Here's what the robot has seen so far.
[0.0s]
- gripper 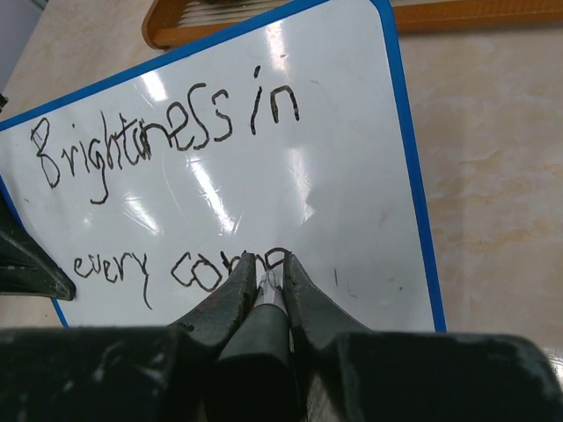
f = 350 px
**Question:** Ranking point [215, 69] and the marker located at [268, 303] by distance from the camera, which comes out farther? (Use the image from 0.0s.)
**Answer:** point [215, 69]

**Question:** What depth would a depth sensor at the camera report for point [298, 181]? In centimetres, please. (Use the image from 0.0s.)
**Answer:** 18.9 centimetres

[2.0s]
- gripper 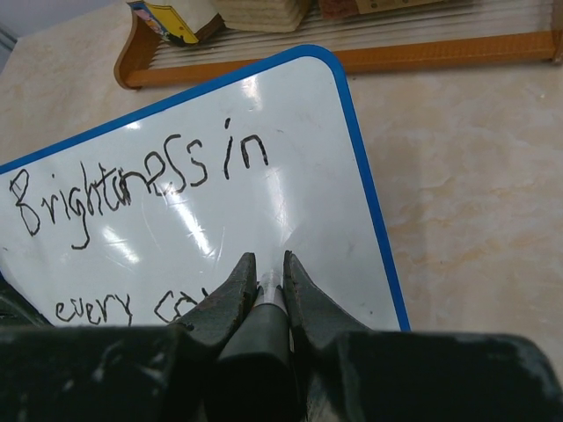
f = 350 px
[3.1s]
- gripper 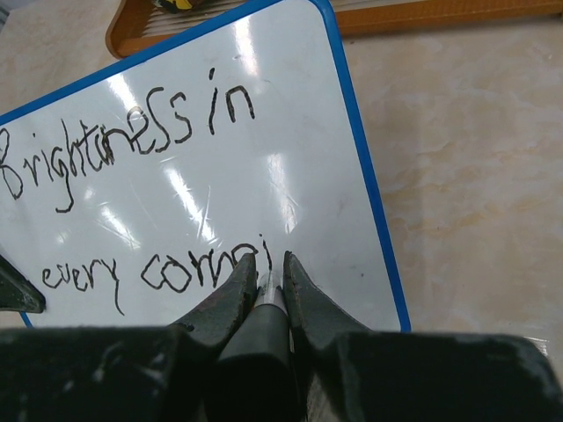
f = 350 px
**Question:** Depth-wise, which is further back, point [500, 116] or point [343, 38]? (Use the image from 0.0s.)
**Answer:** point [500, 116]

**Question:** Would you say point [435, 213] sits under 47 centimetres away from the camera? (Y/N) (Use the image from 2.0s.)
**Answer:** Y

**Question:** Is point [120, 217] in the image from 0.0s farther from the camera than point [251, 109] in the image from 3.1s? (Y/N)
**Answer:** Y

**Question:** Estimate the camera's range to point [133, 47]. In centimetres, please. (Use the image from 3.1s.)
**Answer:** 43.8 centimetres

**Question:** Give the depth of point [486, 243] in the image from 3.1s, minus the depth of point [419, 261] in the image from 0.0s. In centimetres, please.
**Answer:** 5.1 centimetres

